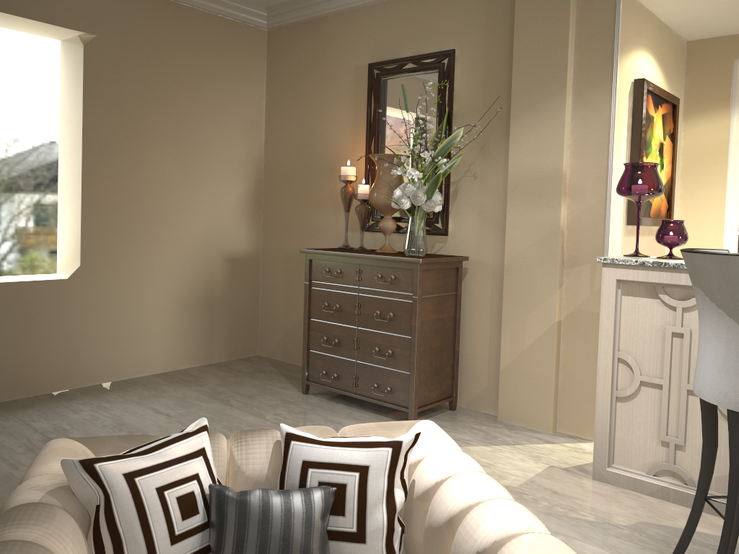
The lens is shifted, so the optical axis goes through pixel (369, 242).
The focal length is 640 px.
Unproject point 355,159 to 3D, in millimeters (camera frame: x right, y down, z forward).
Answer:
(-86, -510, 3890)

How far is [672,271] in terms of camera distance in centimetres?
231

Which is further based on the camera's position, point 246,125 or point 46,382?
point 246,125

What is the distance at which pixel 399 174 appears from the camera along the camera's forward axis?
10.6ft

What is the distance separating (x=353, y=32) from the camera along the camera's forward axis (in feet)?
12.8

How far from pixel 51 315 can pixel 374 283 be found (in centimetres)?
173

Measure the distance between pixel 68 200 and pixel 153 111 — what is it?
71cm

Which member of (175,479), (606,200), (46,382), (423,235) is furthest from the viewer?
(46,382)

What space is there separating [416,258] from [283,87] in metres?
1.89

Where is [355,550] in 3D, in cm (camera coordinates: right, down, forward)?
(-2, 53, 110)

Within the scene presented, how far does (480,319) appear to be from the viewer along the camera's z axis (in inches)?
131

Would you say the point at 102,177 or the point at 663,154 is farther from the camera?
the point at 102,177

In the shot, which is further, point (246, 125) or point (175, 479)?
point (246, 125)

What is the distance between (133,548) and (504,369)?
2.43m

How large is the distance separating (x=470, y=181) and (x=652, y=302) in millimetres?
1236

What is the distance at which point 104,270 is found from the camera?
3608mm

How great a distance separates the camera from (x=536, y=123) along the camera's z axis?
306cm

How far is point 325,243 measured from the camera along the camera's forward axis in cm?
406

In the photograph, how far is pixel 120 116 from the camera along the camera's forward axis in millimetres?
3638

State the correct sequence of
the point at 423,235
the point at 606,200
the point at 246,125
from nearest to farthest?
the point at 606,200
the point at 423,235
the point at 246,125

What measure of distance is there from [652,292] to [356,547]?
5.61ft

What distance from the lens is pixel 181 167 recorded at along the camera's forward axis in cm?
395

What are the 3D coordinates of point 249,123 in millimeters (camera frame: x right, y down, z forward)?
(-815, -808, 4335)
